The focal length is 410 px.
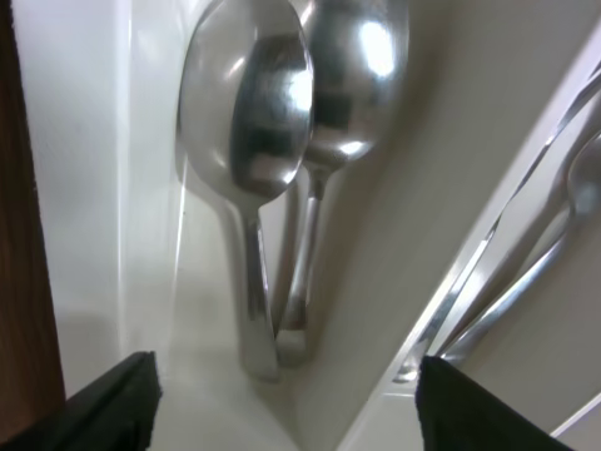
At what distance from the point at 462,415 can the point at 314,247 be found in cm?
10.7

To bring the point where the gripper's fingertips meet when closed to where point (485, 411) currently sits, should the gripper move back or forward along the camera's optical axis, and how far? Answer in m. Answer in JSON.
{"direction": "back", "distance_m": 0.028}

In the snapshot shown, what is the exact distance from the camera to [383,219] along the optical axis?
0.158 m

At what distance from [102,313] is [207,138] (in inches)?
2.57

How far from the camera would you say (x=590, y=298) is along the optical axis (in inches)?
7.26

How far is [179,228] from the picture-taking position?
0.165 metres

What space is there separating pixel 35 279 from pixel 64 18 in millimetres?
137

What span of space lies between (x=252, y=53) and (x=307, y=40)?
0.056 ft

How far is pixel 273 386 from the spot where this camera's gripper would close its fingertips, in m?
0.136

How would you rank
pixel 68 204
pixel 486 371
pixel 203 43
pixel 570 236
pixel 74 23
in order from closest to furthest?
pixel 74 23
pixel 68 204
pixel 203 43
pixel 570 236
pixel 486 371

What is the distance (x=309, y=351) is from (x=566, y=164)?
5.55 inches

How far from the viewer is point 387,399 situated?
0.801 ft

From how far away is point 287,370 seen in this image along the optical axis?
0.718 feet

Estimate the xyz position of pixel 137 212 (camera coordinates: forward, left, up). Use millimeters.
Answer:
(115, 47, 4)

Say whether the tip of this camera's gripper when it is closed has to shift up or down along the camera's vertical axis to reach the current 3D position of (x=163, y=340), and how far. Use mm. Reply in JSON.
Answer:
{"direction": "down", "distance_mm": 22}

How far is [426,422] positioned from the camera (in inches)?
3.51

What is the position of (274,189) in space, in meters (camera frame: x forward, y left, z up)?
(0.143, 0.009, 0.013)

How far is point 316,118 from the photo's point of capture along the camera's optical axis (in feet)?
0.444

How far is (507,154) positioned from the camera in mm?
109

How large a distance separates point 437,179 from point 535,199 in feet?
0.214

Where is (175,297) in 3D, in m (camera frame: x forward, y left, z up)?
(0.188, 0.058, -0.034)

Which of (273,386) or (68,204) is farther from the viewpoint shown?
(273,386)

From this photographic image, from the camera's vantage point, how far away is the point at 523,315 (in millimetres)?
208

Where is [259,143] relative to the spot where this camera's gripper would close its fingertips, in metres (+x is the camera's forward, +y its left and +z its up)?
(0.036, 0.009, 0.061)

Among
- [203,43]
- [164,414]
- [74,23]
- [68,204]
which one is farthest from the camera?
[164,414]

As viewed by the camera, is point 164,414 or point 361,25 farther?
point 164,414

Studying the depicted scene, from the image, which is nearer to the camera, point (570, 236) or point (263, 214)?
point (263, 214)
